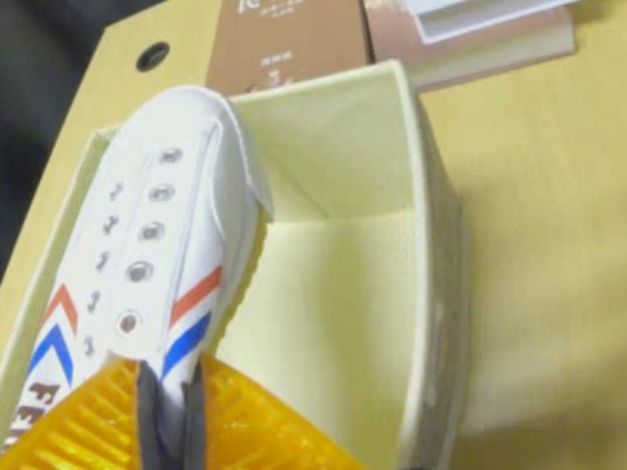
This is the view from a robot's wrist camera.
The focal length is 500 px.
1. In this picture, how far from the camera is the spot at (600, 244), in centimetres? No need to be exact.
It's roughly 30 cm from the lens.
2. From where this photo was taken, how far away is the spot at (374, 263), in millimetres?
Maybe 343 mm.
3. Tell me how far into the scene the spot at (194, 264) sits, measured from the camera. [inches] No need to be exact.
It's about 6 in away.
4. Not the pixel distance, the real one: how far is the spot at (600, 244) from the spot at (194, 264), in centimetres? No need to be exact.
They're about 28 cm apart.
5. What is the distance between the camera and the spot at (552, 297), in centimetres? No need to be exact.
That's 30 cm.
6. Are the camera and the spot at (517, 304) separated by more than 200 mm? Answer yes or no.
yes
